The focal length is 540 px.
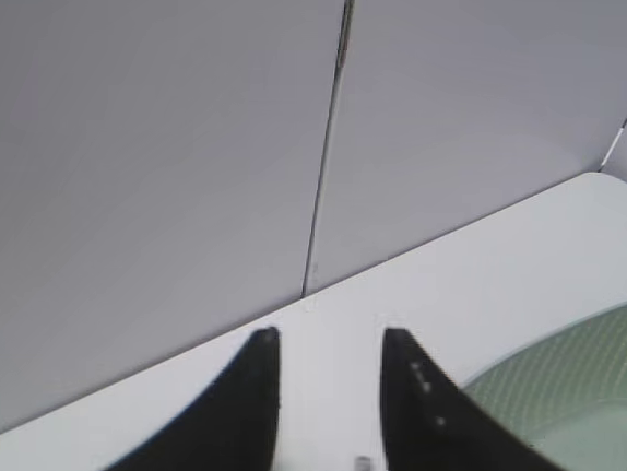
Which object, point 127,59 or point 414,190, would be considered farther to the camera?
point 414,190

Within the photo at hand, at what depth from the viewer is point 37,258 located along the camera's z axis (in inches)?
9.57

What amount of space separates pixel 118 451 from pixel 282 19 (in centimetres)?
23.4

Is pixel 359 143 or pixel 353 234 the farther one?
pixel 353 234

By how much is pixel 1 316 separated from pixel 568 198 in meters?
0.479

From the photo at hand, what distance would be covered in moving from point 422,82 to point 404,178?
7.4 centimetres

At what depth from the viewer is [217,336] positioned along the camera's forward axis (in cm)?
35.4

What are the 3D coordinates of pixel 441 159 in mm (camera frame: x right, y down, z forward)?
(95, -57, 396)

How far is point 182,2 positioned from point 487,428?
0.197m

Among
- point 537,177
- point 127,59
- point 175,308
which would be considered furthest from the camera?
point 537,177

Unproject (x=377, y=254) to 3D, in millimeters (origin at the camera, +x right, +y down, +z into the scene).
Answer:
(50, 14, 417)

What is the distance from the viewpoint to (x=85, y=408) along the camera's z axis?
304mm

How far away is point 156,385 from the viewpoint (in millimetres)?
319

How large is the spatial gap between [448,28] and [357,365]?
0.703 feet

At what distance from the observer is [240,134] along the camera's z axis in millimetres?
271

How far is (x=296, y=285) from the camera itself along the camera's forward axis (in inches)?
14.77

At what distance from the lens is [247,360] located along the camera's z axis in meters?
0.101

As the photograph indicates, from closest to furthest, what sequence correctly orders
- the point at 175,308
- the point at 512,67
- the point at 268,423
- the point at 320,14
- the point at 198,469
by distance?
the point at 198,469
the point at 268,423
the point at 320,14
the point at 175,308
the point at 512,67

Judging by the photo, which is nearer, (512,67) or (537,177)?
(512,67)

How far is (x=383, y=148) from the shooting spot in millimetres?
347

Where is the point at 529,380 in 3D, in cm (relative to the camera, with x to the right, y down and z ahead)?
(11.1, 7.5, 27.9)

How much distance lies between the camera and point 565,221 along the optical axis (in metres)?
0.489

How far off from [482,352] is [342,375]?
99 millimetres
